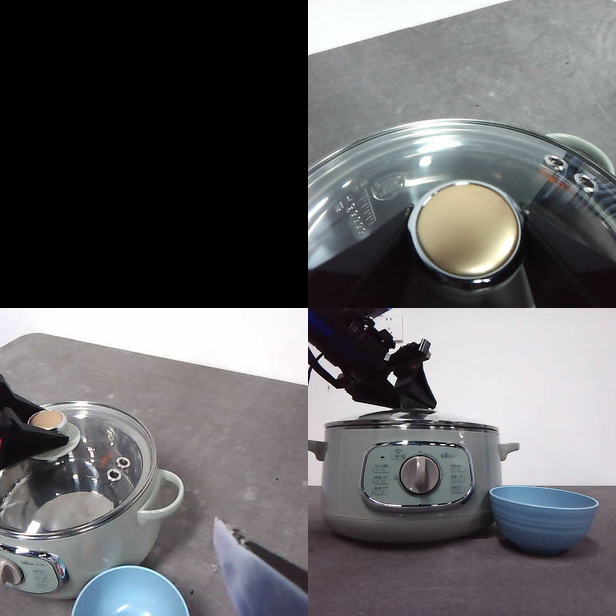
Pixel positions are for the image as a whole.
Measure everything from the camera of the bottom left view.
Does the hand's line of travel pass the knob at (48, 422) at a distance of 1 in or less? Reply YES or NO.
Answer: NO.
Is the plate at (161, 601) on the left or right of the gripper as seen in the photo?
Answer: Right, I think.
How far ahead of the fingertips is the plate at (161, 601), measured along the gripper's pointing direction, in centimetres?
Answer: Close to 21.1 cm.
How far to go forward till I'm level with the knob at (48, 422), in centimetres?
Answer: 28.4 cm or so.
